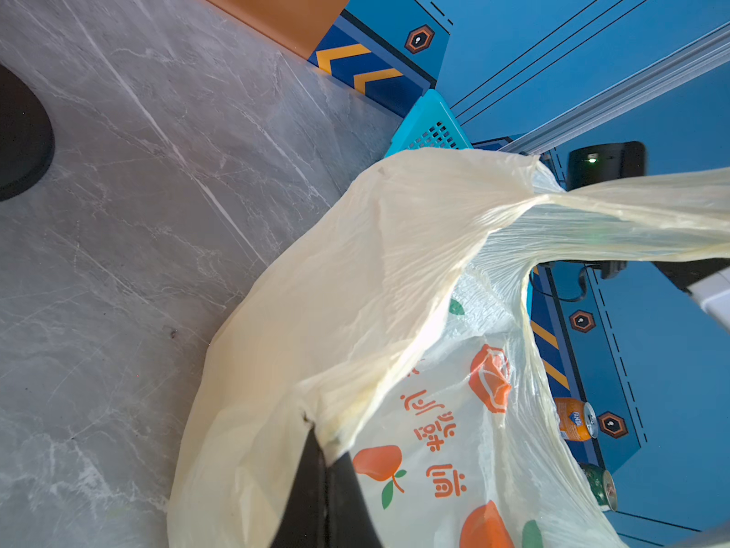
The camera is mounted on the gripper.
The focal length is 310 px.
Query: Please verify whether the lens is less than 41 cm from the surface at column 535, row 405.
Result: Yes.
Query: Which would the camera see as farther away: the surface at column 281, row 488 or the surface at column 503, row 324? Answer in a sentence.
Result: As for the surface at column 281, row 488 and the surface at column 503, row 324, the farther away is the surface at column 503, row 324.
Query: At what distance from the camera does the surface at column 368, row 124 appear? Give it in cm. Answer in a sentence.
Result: Seen from the camera, the surface at column 368, row 124 lies at a depth of 54.7 cm.
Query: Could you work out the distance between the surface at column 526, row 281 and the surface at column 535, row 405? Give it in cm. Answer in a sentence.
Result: The real-world distance between the surface at column 526, row 281 and the surface at column 535, row 405 is approximately 8.6 cm.
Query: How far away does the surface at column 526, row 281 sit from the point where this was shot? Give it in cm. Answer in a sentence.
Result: The surface at column 526, row 281 sits 23.8 cm from the camera.
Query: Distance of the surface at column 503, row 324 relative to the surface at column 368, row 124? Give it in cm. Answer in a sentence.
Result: The estimated distance from the surface at column 503, row 324 to the surface at column 368, row 124 is 42.1 cm.
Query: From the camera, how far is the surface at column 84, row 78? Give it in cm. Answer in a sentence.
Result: The distance from the camera to the surface at column 84, row 78 is 24.9 cm.
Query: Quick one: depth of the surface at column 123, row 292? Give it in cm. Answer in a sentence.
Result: Relative to the camera, the surface at column 123, row 292 sits at a depth of 23.5 cm.
